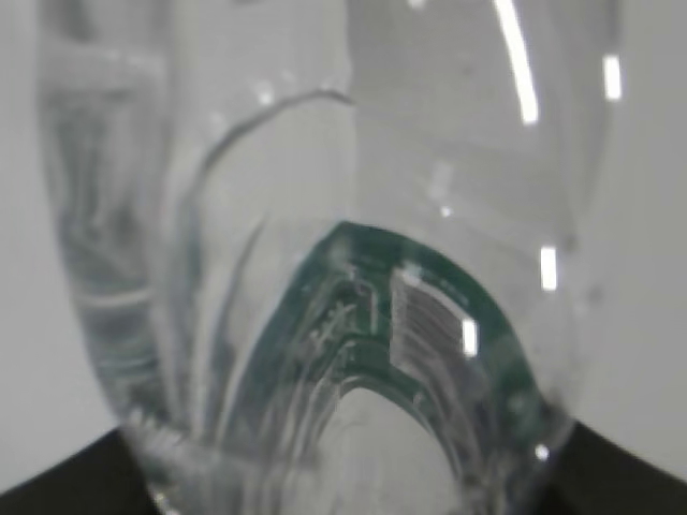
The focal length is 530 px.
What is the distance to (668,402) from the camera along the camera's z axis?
274 mm

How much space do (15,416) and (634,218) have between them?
0.402 meters

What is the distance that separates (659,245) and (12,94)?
38.5cm

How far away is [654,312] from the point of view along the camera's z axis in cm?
27.7

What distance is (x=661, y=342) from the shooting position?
0.901ft

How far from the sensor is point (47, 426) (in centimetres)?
38.5

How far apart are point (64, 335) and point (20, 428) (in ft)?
0.225

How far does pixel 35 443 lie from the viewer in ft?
1.224

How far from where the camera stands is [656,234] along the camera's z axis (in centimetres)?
27.6

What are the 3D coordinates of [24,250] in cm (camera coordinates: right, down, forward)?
(-21.3, 0.9, 35.1)

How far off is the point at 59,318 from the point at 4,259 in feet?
0.237

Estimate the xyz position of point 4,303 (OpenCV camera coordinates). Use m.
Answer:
(-0.217, 0.042, 0.338)

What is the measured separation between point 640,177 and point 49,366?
1.323 feet

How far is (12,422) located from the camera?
35.0 centimetres

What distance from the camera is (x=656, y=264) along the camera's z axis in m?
0.276

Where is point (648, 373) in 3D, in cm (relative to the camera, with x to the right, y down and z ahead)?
(16.0, 7.2, 28.1)

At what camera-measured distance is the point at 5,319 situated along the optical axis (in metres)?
0.339
